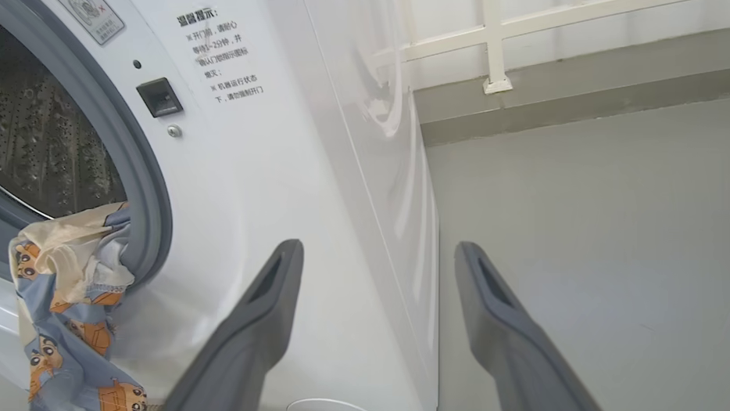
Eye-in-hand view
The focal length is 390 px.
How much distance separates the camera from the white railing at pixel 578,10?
74.8 centimeters
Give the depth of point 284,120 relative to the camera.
19.2 centimeters
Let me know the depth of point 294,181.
21.6 centimeters
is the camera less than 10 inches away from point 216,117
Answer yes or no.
yes
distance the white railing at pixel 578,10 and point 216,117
82.7 centimeters
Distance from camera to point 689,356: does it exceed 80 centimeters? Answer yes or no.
no
